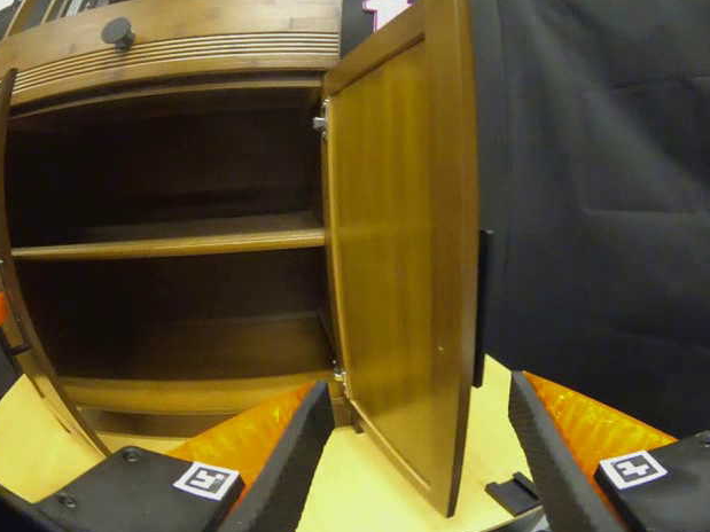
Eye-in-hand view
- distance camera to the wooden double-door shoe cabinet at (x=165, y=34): 34.0 cm
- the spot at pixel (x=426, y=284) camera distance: 25.4 cm
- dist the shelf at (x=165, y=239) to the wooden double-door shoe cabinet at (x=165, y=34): 32.3 cm
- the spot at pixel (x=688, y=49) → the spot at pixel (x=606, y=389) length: 111.2 cm
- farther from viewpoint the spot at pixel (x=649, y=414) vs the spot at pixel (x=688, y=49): The spot at pixel (x=649, y=414)
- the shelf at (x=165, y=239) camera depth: 48.8 cm
